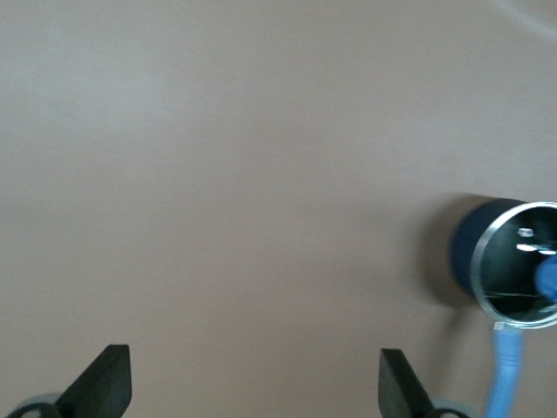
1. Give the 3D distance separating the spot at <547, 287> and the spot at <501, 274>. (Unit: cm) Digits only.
10.9
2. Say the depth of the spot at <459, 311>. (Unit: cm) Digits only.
63.9
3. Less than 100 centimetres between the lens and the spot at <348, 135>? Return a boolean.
true
